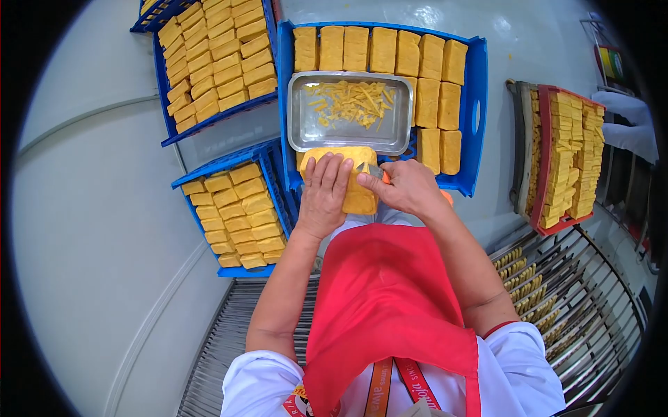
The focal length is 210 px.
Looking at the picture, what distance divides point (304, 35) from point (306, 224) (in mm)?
486

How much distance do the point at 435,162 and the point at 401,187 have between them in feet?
1.081

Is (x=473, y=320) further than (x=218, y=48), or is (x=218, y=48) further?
(x=218, y=48)

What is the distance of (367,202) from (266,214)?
555 mm

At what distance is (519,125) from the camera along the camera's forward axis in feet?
2.460

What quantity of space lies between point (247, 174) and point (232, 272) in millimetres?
542

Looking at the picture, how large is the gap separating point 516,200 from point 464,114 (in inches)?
31.46

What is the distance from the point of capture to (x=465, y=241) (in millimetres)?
281

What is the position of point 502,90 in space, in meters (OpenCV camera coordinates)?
(0.833, -0.636, 0.711)

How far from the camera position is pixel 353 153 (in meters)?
0.360

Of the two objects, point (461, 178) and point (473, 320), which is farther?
point (461, 178)

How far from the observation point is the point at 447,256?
0.969 feet

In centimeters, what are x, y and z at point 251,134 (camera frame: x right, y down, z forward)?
(-44.3, -40.3, 95.7)

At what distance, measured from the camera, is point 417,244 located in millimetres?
560

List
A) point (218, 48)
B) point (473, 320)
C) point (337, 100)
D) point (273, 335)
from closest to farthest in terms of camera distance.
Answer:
point (473, 320) < point (273, 335) < point (337, 100) < point (218, 48)

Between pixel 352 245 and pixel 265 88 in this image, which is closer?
pixel 352 245

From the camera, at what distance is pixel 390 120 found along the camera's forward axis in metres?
0.513

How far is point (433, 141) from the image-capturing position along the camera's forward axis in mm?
539

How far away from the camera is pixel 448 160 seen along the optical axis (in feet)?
1.824

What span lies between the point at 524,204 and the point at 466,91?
806mm

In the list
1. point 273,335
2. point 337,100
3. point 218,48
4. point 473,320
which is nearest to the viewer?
point 473,320

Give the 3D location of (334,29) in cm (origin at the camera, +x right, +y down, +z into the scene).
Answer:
(-1.3, -47.8, 39.7)

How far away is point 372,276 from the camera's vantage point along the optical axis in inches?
18.22
